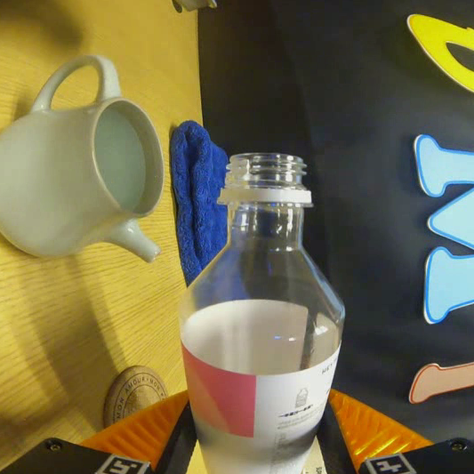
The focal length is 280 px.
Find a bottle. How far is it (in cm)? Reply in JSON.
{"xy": [259, 309], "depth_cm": 7.9}
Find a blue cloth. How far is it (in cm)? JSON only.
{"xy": [200, 160], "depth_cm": 28.6}
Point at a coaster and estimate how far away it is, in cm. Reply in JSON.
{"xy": [136, 391], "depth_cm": 17.4}
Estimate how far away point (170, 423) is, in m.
0.097
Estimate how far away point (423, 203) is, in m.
0.387
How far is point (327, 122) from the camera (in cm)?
37.0
